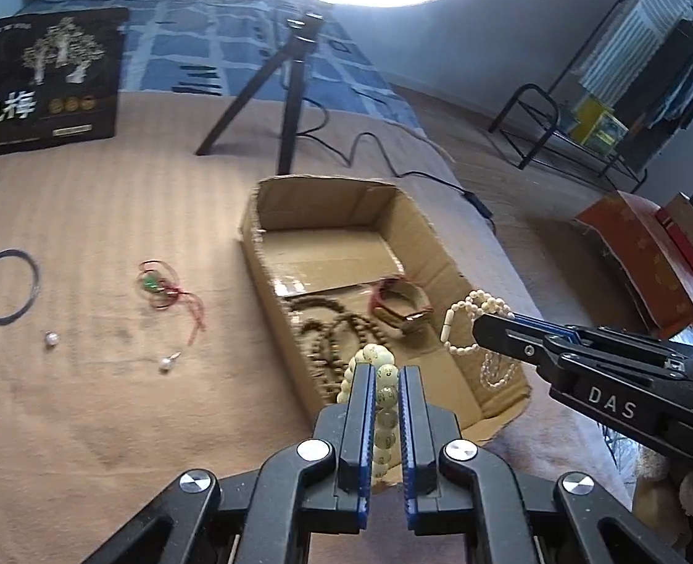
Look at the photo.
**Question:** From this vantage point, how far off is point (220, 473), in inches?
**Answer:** 8.8

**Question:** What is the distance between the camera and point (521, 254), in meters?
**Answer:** 1.196

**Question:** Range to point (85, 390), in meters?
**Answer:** 0.215

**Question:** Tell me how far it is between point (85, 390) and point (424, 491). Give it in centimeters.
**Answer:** 25.2

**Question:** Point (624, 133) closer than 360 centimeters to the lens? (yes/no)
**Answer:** Yes.

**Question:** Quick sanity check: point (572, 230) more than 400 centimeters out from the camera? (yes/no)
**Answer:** No.

